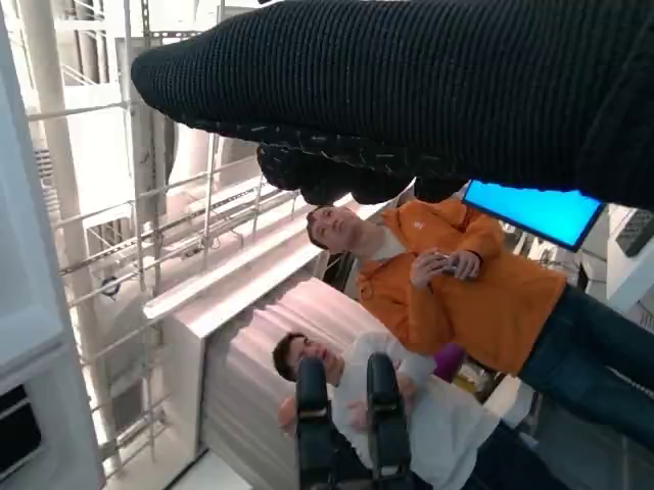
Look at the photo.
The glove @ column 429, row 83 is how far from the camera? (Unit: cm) 6.2 cm
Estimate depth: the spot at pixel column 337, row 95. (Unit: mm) 68 mm
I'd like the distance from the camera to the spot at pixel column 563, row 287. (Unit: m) 1.099 m
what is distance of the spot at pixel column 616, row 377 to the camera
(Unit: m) 1.038 m
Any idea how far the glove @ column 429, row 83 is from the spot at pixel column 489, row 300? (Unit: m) 1.128 m
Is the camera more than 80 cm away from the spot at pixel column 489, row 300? yes
